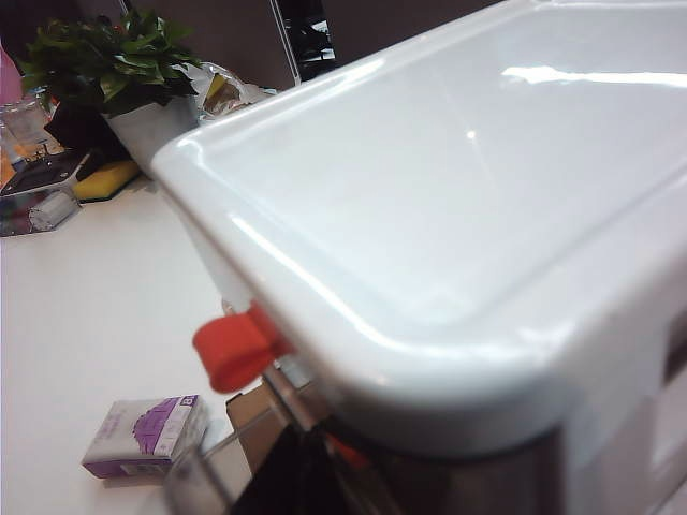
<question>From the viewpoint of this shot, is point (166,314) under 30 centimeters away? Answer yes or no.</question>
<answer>No</answer>
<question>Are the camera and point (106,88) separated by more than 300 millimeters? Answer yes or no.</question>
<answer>Yes</answer>
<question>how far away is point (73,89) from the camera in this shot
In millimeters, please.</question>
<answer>756 millimeters</answer>
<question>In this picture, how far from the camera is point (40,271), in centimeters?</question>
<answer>68.9 centimeters</answer>
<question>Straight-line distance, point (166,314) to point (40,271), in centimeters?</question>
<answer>29.5 centimeters</answer>
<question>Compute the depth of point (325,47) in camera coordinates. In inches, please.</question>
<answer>53.5 inches</answer>
